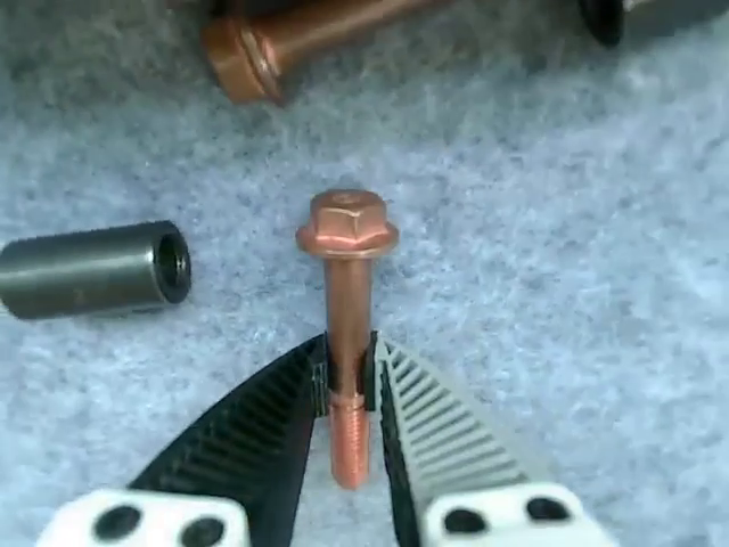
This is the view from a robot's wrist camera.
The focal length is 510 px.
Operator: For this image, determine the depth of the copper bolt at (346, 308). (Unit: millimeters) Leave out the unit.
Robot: 108
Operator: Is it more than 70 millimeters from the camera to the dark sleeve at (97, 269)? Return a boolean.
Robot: true
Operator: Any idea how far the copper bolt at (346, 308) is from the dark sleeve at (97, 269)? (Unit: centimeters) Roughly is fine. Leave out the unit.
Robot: 5
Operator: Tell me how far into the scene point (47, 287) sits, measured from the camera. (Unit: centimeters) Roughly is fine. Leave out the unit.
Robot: 10
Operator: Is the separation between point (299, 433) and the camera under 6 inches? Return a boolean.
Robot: true
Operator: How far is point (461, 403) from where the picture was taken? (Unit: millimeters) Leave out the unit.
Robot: 98
